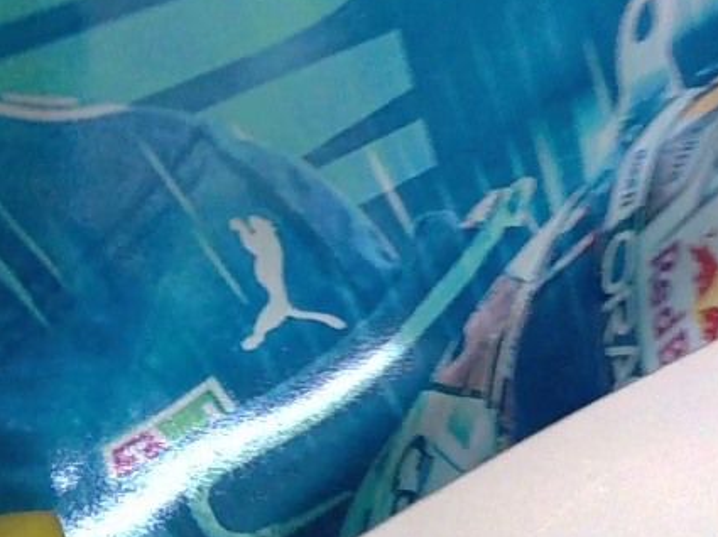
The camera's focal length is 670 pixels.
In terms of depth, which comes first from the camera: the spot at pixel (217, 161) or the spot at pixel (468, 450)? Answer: the spot at pixel (217, 161)
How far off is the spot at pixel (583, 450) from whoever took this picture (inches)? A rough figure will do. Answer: 5 in
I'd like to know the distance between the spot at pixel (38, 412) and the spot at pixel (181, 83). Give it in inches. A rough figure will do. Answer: 2 in
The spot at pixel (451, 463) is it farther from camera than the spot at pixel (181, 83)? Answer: yes
